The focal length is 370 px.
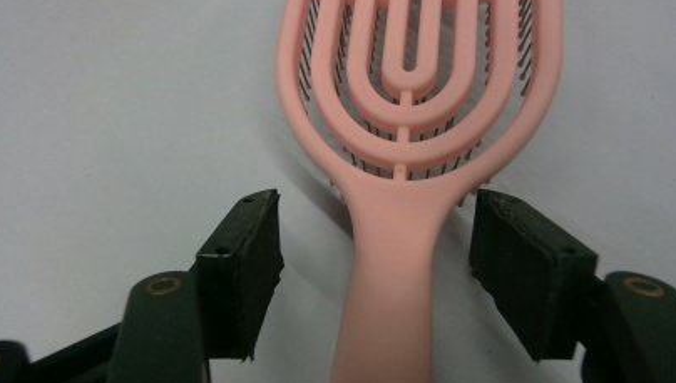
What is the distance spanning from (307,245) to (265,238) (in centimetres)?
3.5

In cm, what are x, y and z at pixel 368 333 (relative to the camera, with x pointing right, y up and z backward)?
(0.7, -3.2, -8.2)

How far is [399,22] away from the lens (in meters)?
0.100

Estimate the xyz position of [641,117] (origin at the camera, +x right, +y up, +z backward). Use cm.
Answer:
(10.2, 2.5, -12.0)

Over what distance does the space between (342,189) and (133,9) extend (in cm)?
12.5

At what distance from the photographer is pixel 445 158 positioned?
93mm

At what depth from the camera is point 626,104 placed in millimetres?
122

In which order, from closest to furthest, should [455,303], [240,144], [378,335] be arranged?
[378,335] → [455,303] → [240,144]

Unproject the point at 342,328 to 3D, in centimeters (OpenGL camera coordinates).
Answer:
(0.1, -3.2, -8.4)

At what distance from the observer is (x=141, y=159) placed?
0.127 m

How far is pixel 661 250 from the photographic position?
0.106 meters

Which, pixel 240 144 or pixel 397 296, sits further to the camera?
pixel 240 144

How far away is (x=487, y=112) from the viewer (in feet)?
0.300

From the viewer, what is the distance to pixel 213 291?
6.5 cm

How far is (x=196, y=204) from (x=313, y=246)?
0.136 ft

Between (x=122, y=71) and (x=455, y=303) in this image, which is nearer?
(x=455, y=303)

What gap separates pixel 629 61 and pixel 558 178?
55 mm

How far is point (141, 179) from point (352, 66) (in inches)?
3.19

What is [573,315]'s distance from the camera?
0.062 metres

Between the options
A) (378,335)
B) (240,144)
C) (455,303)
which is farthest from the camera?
(240,144)

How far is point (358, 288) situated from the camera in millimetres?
86

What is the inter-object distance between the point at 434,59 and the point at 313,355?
0.088m
